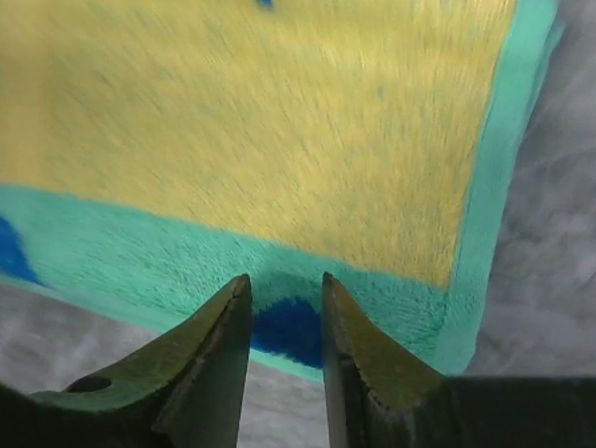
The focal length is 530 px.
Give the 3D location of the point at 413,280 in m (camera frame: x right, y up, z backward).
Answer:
(0.032, -0.016, -0.145)

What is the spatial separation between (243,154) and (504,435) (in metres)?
0.131

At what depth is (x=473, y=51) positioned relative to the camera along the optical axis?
12.9 cm

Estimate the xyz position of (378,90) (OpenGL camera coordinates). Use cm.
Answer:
(2.1, 3.5, -13.9)

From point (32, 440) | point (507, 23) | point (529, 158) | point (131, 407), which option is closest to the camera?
point (32, 440)

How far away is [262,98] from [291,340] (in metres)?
0.070

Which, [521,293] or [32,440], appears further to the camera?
[521,293]

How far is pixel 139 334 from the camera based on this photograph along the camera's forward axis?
0.655ft

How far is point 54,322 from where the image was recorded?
20.8 cm

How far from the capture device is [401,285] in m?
0.146

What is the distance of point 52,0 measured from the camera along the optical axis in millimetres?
154

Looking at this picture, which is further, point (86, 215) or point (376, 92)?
point (86, 215)

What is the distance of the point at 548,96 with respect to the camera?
14.9 centimetres

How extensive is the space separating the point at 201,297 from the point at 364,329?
0.071 m

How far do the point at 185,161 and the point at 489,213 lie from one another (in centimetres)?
8.9

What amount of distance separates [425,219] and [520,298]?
0.049 metres

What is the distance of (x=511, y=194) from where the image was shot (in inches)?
6.20

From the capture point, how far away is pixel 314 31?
0.140 m

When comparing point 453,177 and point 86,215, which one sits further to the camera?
point 86,215

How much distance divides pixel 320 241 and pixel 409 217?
2.6 centimetres

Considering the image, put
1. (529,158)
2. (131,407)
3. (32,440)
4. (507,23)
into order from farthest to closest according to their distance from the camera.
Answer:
(529,158)
(507,23)
(131,407)
(32,440)

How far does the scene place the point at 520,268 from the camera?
0.162m

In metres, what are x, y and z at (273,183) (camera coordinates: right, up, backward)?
(-0.007, 0.012, -0.154)
